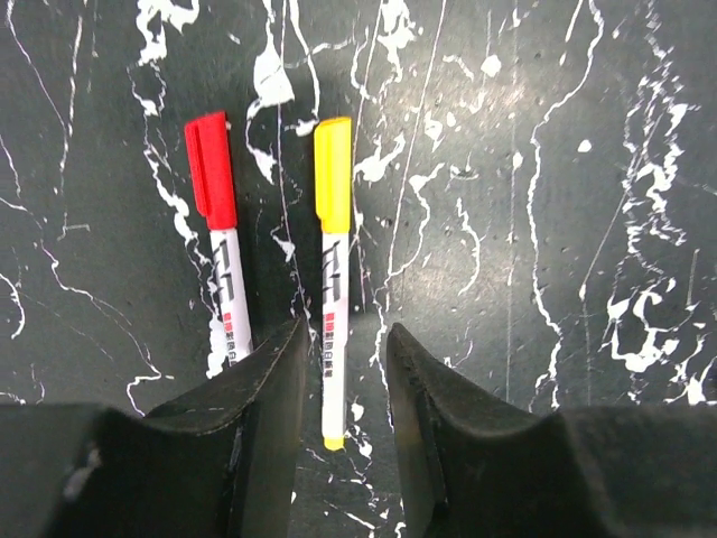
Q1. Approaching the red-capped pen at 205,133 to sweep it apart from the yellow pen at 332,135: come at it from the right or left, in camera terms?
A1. Right.

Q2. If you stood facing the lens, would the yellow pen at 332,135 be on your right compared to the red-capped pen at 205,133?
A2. No.

